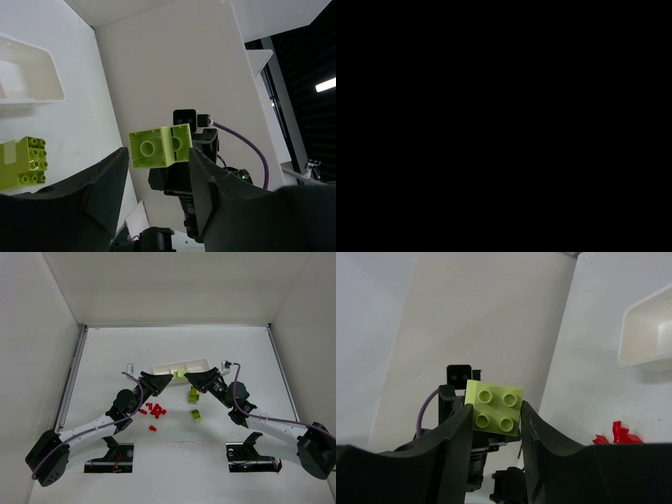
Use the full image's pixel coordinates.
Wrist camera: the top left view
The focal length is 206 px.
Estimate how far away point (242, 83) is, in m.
0.770
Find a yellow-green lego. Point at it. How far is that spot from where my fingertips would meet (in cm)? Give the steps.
Where the fingertips would meet: pixel (160, 151), depth: about 14.9 cm
Yellow-green lego: pixel (22, 162), depth: about 27.0 cm
Forward = object depth - fingertip depth = 27.0 - 14.9 = 12.1 cm
Right of the fingertips: about -18.8 cm
Down from the fingertips: about 2.9 cm
Total distance = sqrt(forward^2 + right^2 + down^2) = sqrt(12.1^2 + (-18.8)^2 + 2.9^2) = 22.5 cm
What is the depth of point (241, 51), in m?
0.774
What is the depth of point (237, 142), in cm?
76.7
